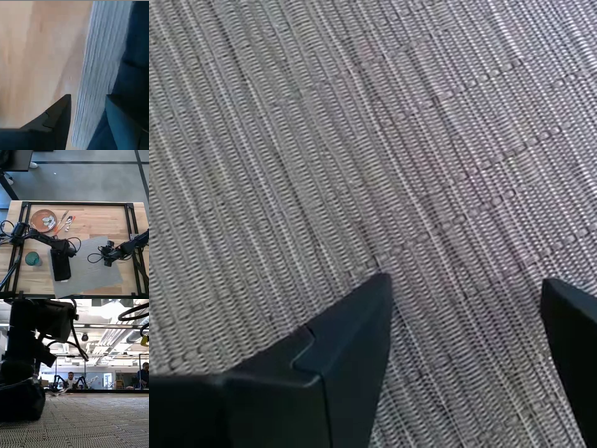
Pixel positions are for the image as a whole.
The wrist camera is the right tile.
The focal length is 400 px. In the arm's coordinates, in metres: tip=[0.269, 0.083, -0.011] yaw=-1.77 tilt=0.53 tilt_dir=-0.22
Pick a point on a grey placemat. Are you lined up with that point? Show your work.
Grey placemat: pixel (445, 137)
Where the gripper would land: (470, 294)
Gap right in the image ≈ -0.007 m
Gap up in the image ≈ 0.045 m
Image right, in the arm's axes = (cos(yaw), sin(yaw)) = (cos(-1.77), sin(-1.77)) = (-0.198, -0.980)
Image up, in the arm's axes = (-sin(yaw), cos(yaw)) = (0.980, -0.198)
Move = gap right × image right + gap up × image up = -0.007 × (-0.198, -0.980) + 0.045 × (0.980, -0.198) = (0.045, -0.002) m
New position = tip + move = (0.269, 0.083) + (0.045, -0.002) = (0.314, 0.081) m
Distance to move = √(0.045² + (-0.002)²) = 0.045 m
Lined up (within 0.02 m)? 0.045 ≥ 0.02, so no
